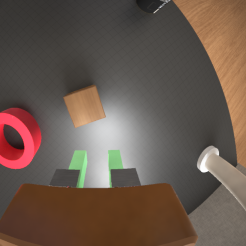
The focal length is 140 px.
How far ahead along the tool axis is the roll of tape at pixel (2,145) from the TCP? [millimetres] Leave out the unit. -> 71
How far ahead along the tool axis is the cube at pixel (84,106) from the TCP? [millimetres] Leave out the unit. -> 65
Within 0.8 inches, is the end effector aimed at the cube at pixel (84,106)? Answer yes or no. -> No.
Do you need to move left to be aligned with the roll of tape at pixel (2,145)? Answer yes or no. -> Yes.
